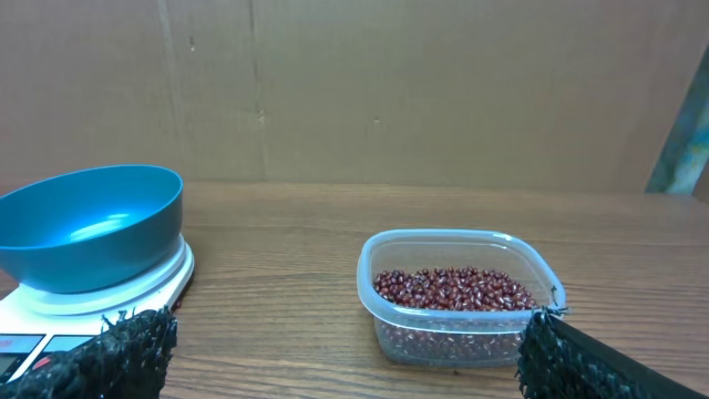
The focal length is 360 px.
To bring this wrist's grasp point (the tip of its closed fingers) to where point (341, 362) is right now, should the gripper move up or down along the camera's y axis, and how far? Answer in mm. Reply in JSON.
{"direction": "down", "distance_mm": 104}

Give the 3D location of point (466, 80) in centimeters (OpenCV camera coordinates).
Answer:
(17.7, -18.0, 55.0)

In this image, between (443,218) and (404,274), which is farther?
(443,218)

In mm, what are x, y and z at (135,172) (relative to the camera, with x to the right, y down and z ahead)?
(-249, -29, 413)

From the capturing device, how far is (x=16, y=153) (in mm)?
645

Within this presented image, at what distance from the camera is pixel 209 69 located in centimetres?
56.4

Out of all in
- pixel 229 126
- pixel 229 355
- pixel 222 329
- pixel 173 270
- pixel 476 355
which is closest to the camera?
pixel 476 355

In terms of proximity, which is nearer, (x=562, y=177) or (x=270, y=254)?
(x=270, y=254)

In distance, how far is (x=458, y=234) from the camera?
0.35 m

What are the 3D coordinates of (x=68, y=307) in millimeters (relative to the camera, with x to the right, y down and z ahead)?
(-243, 94, 305)

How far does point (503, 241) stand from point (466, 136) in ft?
0.95

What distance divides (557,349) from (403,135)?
0.53m

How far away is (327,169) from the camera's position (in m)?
0.63

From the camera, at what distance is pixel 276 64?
0.56 meters

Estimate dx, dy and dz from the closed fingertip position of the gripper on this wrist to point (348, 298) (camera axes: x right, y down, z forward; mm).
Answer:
(-3, 69, 276)

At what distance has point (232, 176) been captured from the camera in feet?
2.11

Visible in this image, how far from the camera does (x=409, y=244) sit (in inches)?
13.67

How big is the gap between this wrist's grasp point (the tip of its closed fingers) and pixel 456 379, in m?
0.24

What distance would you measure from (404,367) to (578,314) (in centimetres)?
19.0

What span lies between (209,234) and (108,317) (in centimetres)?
17.9

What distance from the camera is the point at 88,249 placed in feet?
0.93

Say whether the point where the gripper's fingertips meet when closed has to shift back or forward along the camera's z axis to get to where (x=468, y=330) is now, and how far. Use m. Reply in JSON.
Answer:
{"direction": "forward", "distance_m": 0.153}

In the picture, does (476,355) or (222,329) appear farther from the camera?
(222,329)

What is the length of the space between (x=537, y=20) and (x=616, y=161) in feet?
0.90

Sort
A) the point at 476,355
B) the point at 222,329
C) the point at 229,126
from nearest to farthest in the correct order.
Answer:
1. the point at 476,355
2. the point at 222,329
3. the point at 229,126

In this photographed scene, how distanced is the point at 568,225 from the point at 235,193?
0.51 m

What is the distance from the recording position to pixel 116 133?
24.34 inches
